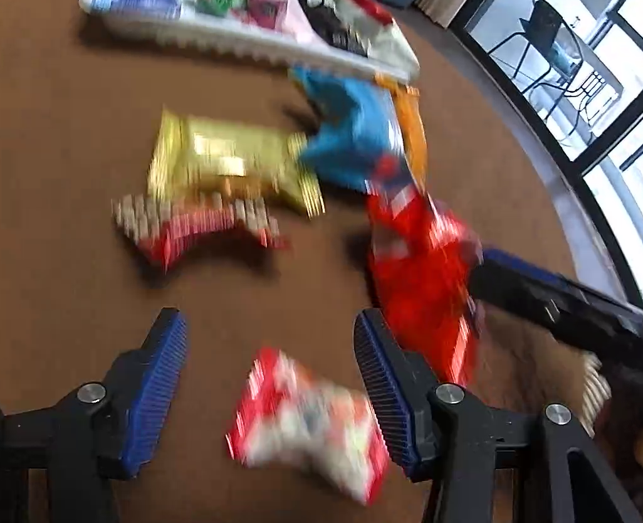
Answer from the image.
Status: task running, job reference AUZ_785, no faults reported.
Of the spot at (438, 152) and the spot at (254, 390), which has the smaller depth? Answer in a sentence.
Of the spot at (438, 152) and the spot at (254, 390), the lower depth value goes to the spot at (254, 390).
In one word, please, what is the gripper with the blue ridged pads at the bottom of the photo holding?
Nothing
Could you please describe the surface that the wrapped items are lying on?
They are lying on a brown tabletop with a curved edge.
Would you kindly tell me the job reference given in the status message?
It is AUZ_785.
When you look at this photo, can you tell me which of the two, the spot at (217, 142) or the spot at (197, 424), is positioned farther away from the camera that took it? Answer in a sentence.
From the camera's viewpoint, the farther of the spot at (217, 142) and the spot at (197, 424) is the spot at (217, 142).
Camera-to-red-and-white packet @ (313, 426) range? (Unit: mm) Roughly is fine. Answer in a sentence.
The z-distance from the camera to the red-and-white packet @ (313, 426) is 162 mm.
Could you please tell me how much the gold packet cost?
I'm sorry, but the photo doesn't show what the gold packet cost.
